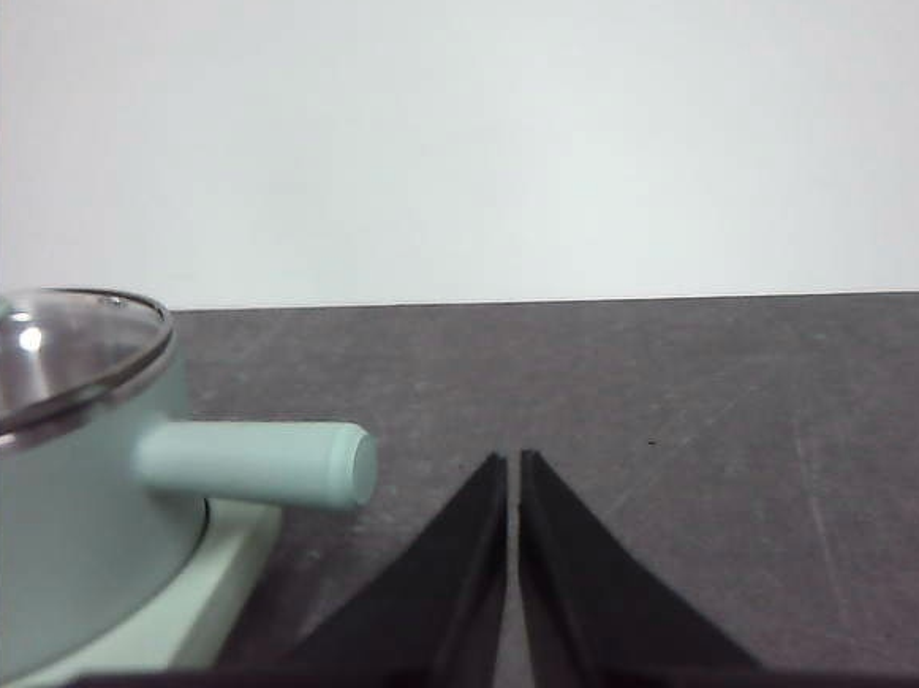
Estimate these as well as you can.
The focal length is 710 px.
Q1. Please estimate the fingertips' distance from the lid. Give it in inches.
A1. 11.1

